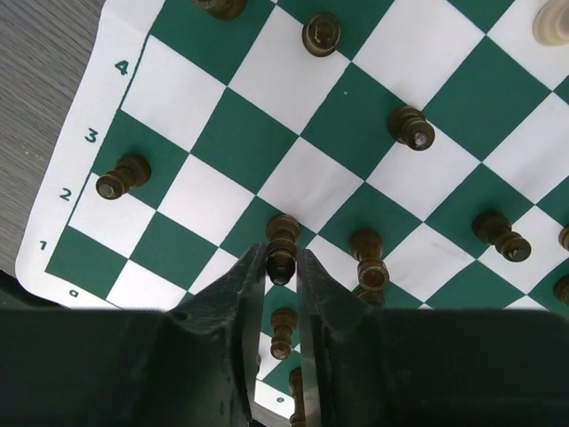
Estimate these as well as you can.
Operator: Find which of the point at (490, 122) and the point at (354, 264) lies farther from the camera.
Robot: the point at (354, 264)
Operator: Is the separation between the point at (183, 187) and the camera under 10 cm? Write 1 for yes and 0 for no.
Robot: 0
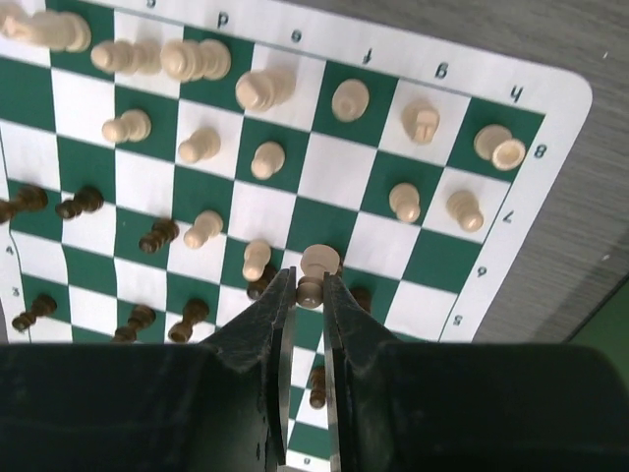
Operator: Is the separation between the point at (154, 329) and the camera under 40 cm? Write 1 for yes and 0 for no.
Robot: 1
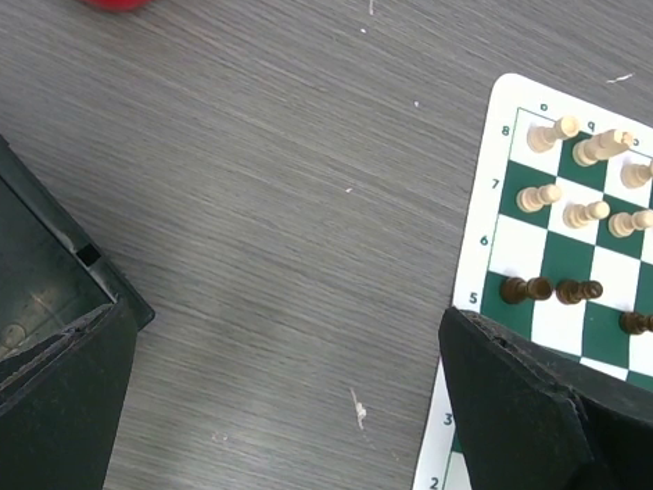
Operator: Is the separation between the point at (86, 88) and the camera under 14 cm? Write 1 for yes and 0 for no.
Robot: 0
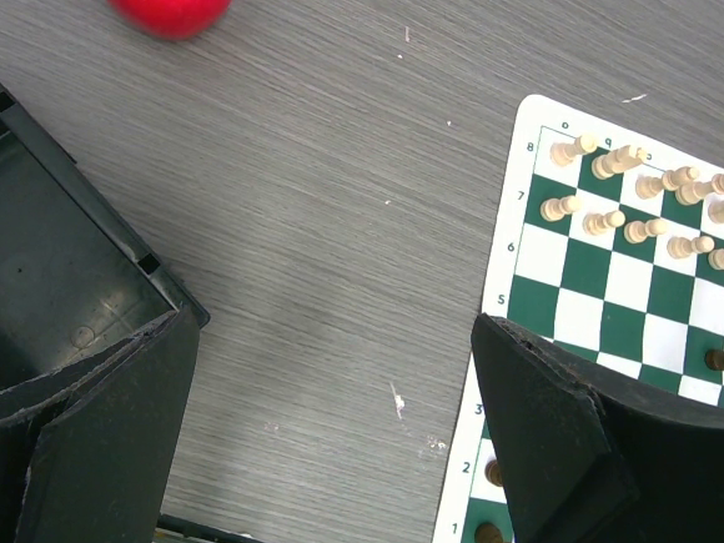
Operator: Is the separation between the point at (280, 10) and the camera under 20 cm? Write 1 for yes and 0 for no.
Robot: 0
